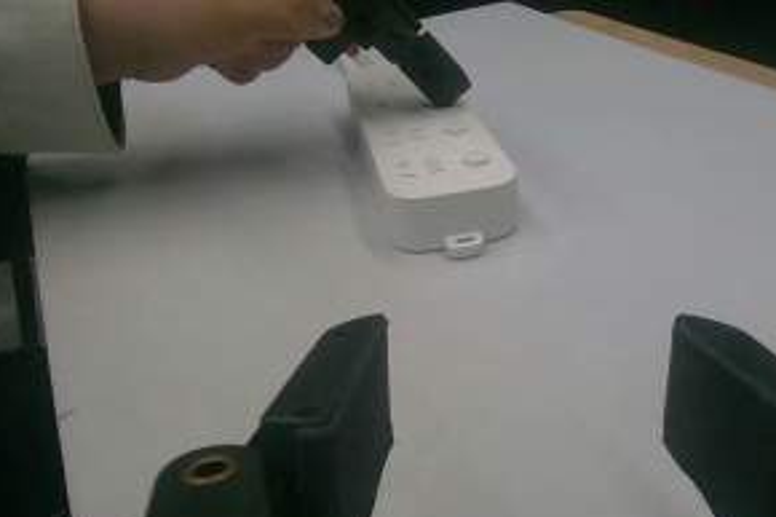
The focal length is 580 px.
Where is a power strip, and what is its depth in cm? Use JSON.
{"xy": [442, 170], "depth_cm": 29.3}
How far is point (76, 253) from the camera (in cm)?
30.2
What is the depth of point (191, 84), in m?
0.486
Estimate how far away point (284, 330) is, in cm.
25.2
